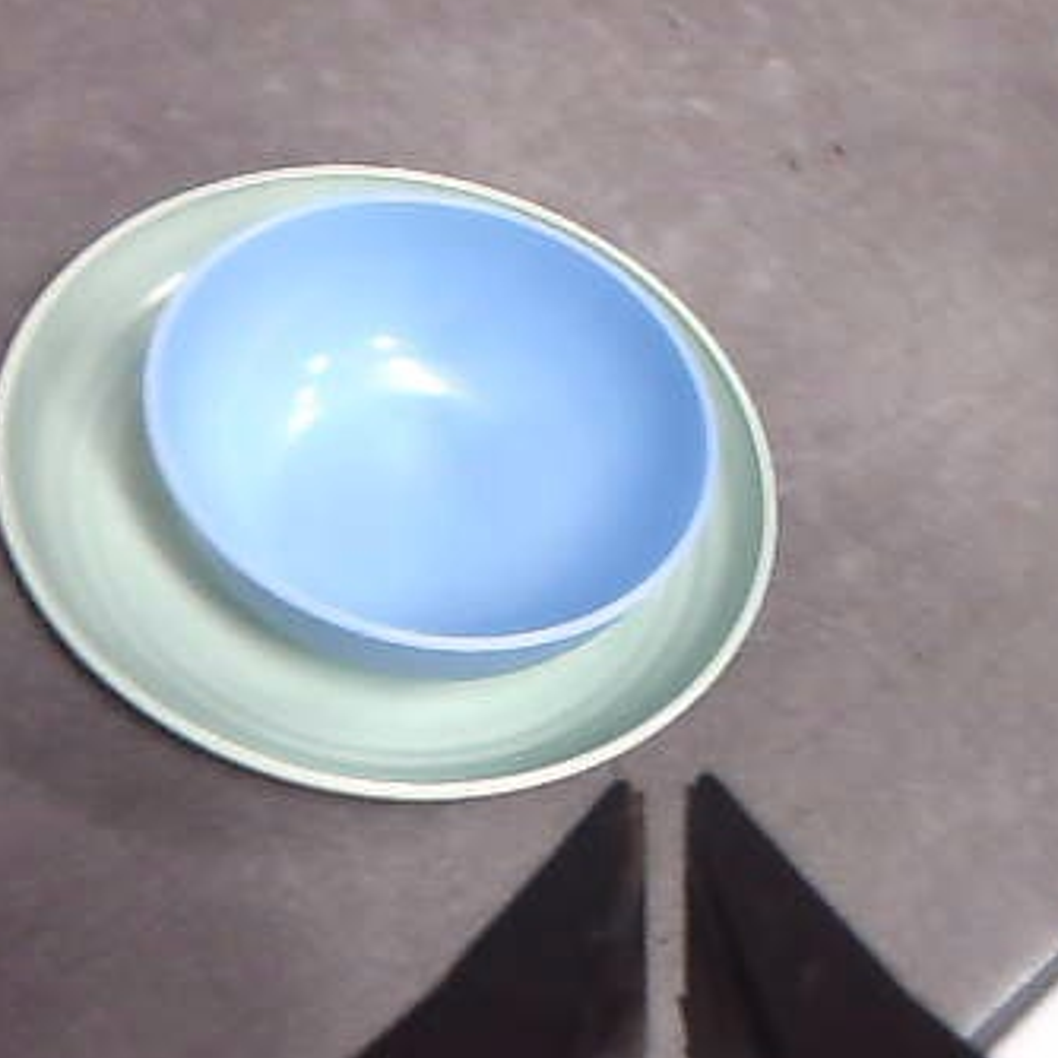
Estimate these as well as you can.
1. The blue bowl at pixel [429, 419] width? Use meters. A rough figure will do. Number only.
0.14
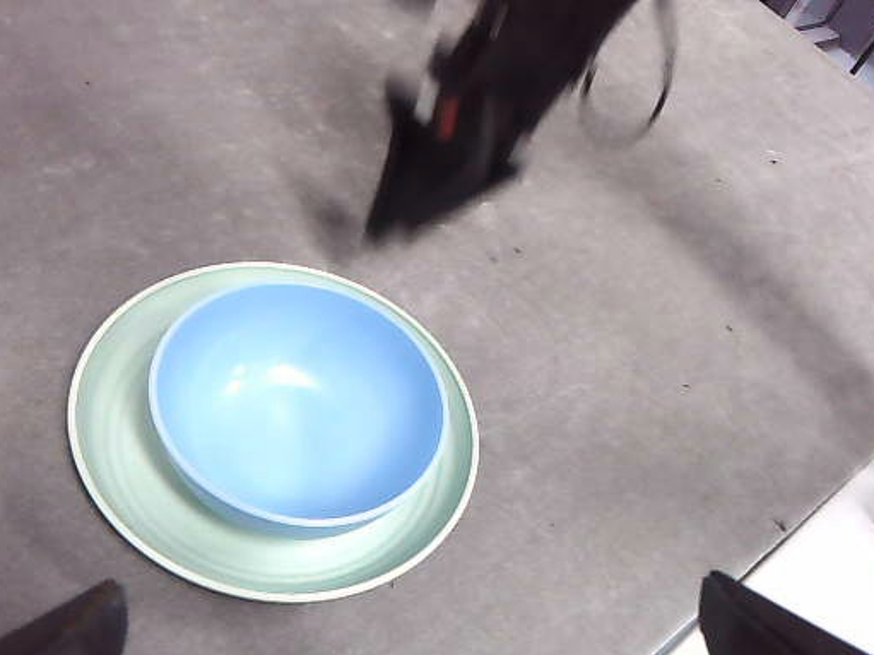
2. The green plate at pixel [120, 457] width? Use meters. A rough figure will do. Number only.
0.20
